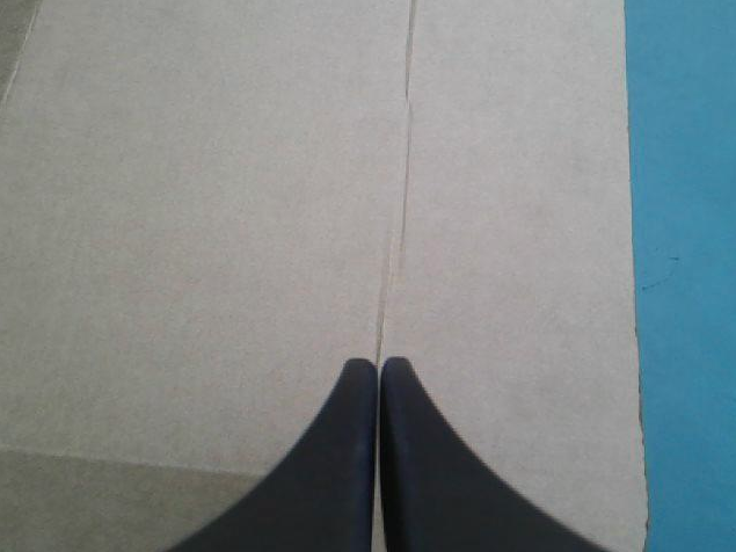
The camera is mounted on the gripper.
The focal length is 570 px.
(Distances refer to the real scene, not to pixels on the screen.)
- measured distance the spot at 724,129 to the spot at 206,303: 9.4 inches.
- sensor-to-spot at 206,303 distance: 9.4 inches.
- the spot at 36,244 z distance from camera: 9.8 inches.
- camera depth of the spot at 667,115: 10.1 inches.
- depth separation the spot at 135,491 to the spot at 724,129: 1.4 inches.
